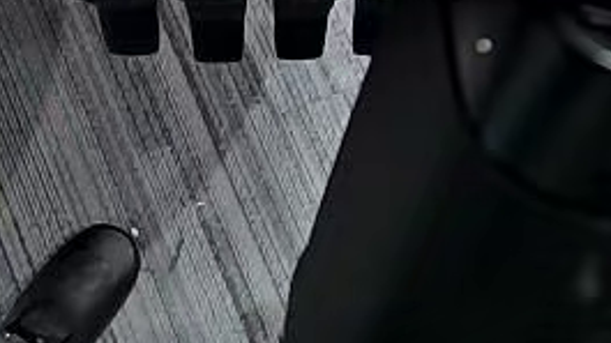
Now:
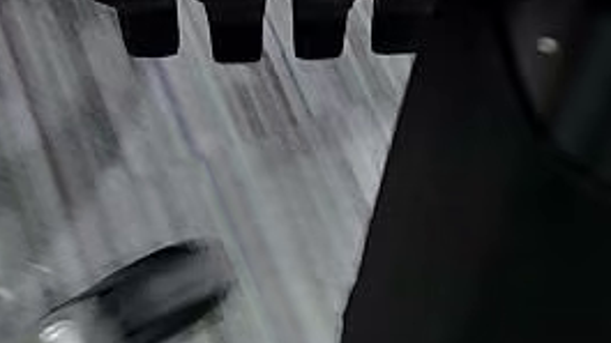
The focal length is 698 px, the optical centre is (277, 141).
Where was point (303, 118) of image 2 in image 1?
hidden
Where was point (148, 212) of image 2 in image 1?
[296, 145]
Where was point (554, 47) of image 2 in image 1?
on the gripper
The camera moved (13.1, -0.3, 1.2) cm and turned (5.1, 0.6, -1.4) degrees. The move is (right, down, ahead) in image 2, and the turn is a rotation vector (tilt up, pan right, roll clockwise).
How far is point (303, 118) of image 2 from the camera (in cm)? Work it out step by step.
Same point in image 1: hidden, so can't triangulate
Depth by eye ≈ 70.2 cm
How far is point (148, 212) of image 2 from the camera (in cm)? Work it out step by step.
Same point in image 1: (296, 145)
Lens distortion: small
Without the rotation = (296, 145) rotated by (-5.1, -0.6, 1.4) degrees = (288, 208)
Parallax in x = 288 − 148 = 140 px
Pixels from centre = 288 − 277 = 11 px
Depth = (focal length × move right − pixels from centre × move ahead) ÷ parallax = (698 × 13.1 − 11 × 1.2) ÷ 140 = (9143.8 − 13.2) ÷ 140 = 9130.6 ÷ 140 = 65.2 cm
